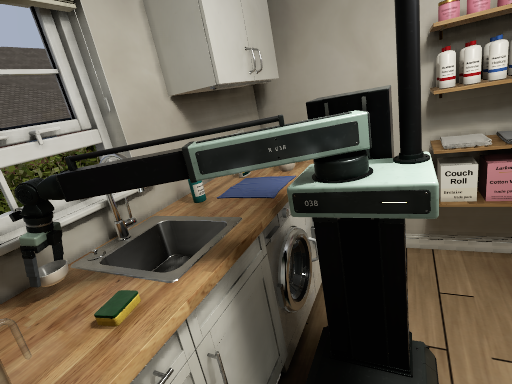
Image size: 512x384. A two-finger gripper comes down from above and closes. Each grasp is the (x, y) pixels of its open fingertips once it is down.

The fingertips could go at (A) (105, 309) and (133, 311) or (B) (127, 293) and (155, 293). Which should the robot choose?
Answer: A

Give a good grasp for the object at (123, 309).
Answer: [[92, 323], [123, 322]]

